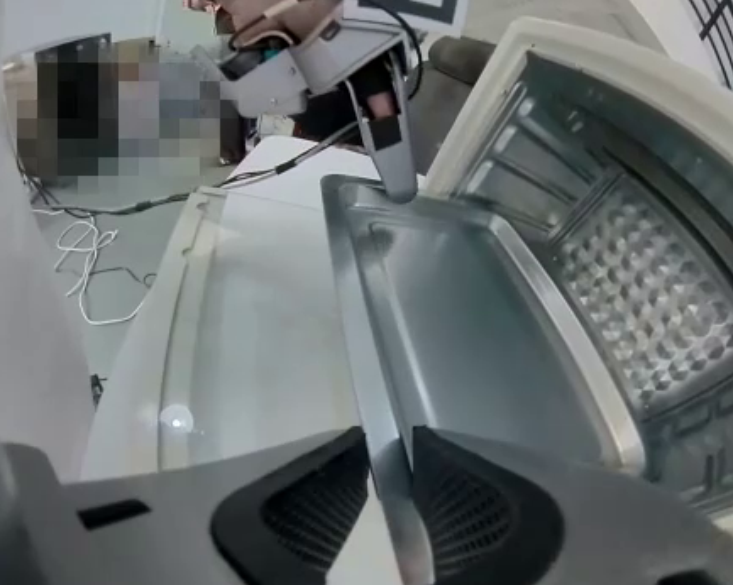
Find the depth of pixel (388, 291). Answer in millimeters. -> 162mm
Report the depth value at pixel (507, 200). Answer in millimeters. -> 271mm
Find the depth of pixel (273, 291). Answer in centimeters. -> 19.5cm
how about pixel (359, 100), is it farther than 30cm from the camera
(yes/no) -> no
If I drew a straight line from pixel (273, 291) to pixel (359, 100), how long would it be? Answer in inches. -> 5.9in
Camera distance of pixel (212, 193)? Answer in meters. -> 0.198m
